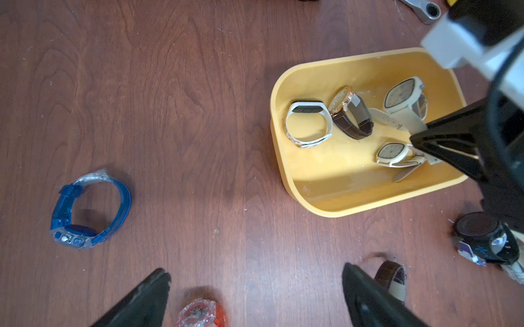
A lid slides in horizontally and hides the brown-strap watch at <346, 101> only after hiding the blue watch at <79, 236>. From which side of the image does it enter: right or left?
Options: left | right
left
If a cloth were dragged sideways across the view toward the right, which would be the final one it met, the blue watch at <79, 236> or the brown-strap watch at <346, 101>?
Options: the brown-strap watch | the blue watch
the brown-strap watch
